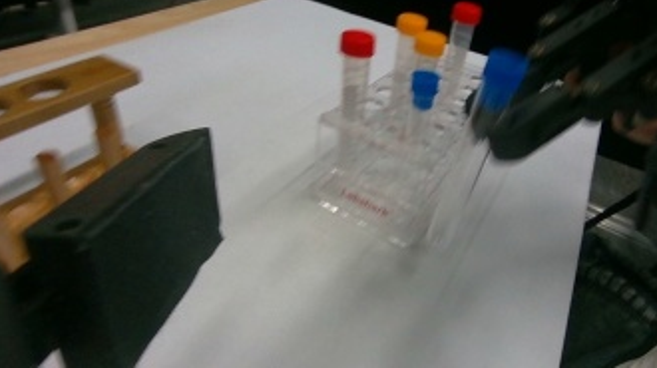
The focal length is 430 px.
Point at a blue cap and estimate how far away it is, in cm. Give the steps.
Position in the image: (508, 64)
Edge pixels: (491, 110), (512, 50)
Apparent size = √((512 - 491)² + (110 - 50)²) = 64 px
Real size ≈ 2.6 cm
Depth = focal length · real size / apparent size = 430 · 2.6 / 64 = 17.5 cm
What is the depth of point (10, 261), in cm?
20.8
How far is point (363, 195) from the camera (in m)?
0.293
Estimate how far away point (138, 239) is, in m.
0.064
